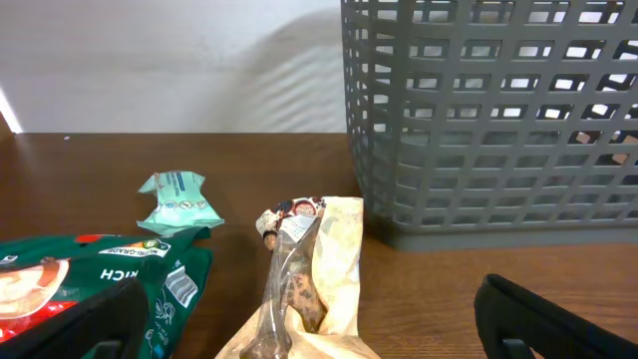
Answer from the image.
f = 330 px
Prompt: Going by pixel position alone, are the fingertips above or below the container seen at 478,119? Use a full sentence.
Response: The fingertips appear below the container seen at 478,119 in the picture.

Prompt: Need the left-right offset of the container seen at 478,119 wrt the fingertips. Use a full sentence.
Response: I need to move sideways to line up with the container seen at 478,119, and the move is 4.7 in to the right.

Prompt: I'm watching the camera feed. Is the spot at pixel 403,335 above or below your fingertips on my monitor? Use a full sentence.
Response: The spot at pixel 403,335 appears below the fingertips in the picture.

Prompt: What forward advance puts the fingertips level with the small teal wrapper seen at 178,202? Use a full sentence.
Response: Moving straight along its axis, the tool tip reaches the level of the small teal wrapper seen at 178,202 after 9.2 in.

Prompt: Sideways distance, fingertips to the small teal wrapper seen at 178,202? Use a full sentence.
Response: Measured left/right from the fingertips, the small teal wrapper seen at 178,202 sits 6.1 in to the left.

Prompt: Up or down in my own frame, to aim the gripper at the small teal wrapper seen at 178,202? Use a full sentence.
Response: For pointing at the small teal wrapper seen at 178,202, the required vertical shift in the end effector's frame is down.

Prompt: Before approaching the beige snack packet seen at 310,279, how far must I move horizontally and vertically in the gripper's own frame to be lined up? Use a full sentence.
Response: In the gripper's own frame, pointing the fingers straight at the beige snack packet seen at 310,279 calls for a shift of 0.3 in to the left and 4.0 in down.

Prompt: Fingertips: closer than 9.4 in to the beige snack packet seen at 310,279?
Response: yes

